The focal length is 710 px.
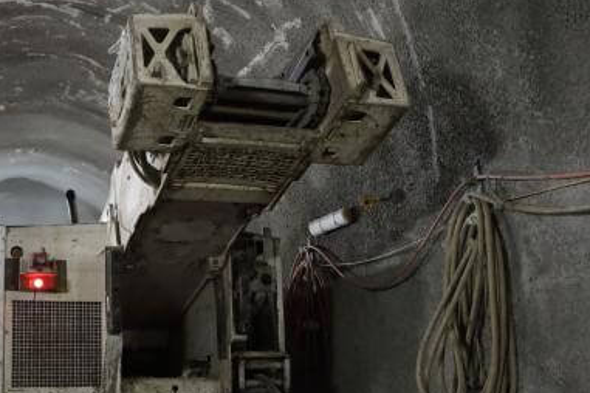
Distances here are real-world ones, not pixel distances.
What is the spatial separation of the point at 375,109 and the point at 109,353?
8.41ft

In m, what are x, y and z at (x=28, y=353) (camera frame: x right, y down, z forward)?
(-1.77, 1.05, 4.50)

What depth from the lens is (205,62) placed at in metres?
2.77

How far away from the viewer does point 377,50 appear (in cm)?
310

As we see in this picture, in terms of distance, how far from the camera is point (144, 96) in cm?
270

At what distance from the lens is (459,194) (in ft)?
13.4

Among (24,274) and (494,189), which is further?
(24,274)

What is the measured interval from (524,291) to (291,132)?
1.42 metres

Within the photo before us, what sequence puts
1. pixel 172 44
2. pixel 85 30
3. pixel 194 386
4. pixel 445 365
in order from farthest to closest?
pixel 85 30 > pixel 194 386 > pixel 445 365 > pixel 172 44

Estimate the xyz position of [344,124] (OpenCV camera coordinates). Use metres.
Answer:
(0.19, -0.30, 3.08)

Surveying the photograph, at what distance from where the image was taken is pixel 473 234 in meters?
3.89

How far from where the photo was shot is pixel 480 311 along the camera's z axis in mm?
3823

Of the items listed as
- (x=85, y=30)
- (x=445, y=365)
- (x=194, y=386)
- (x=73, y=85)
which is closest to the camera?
(x=445, y=365)

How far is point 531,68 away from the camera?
11.8 feet

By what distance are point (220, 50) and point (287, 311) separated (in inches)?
84.7

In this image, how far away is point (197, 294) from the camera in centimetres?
501

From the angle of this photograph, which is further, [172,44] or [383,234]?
[383,234]

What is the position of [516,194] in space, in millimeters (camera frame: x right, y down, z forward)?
(1043, -2, 3694)

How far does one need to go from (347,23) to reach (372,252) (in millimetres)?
1516

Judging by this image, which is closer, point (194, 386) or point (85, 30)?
point (194, 386)

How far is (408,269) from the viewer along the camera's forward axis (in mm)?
4520

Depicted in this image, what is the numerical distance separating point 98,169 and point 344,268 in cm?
476

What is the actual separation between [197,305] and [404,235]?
1532 mm
